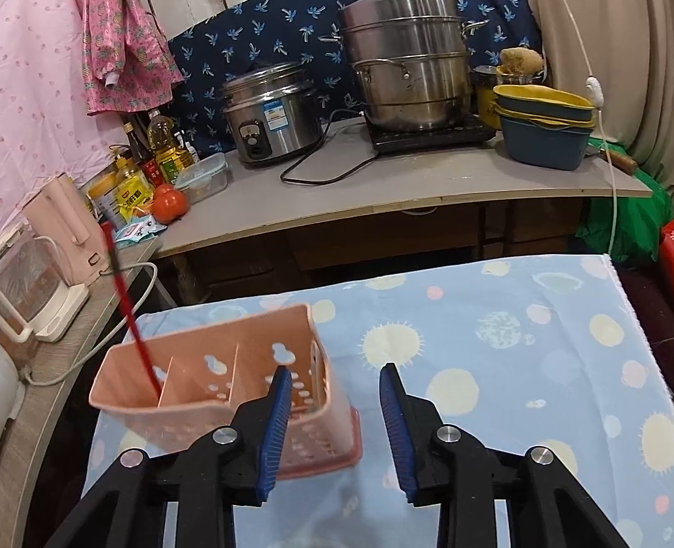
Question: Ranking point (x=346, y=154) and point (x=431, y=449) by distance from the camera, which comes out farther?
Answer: My answer is point (x=346, y=154).

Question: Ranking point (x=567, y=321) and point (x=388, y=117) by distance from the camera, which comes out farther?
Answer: My answer is point (x=388, y=117).

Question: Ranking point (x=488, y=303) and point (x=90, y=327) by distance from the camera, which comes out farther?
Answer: My answer is point (x=90, y=327).

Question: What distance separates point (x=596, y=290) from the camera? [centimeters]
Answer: Close to 30.1 centimetres.

